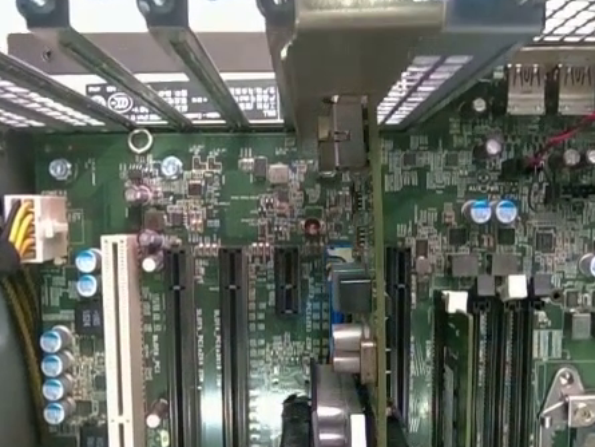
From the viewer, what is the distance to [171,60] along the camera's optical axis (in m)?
0.12

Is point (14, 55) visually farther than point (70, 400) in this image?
No

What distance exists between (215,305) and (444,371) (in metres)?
0.09

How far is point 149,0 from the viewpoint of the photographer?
90 millimetres

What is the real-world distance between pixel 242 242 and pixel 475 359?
99mm

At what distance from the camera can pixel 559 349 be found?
0.651ft

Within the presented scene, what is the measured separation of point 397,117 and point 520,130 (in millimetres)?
57

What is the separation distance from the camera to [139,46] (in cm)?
10.5

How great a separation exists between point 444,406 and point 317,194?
9.3cm

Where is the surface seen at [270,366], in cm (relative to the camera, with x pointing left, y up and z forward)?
(1.0, -5.5, 20.0)

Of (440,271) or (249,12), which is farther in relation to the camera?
(440,271)

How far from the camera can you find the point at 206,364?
0.653ft

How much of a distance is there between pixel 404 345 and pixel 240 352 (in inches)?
2.44

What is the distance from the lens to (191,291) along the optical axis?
0.20 meters

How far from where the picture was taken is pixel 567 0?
12.9cm

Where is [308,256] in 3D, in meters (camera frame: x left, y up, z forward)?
(-0.004, -0.013, 0.199)

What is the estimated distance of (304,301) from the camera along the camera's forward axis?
0.656ft

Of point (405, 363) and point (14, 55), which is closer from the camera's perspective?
point (14, 55)

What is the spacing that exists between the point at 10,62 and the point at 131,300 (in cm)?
9.9

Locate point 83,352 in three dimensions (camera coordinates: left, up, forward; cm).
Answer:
(8.2, -4.9, 19.9)

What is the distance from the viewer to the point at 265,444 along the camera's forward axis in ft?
0.65
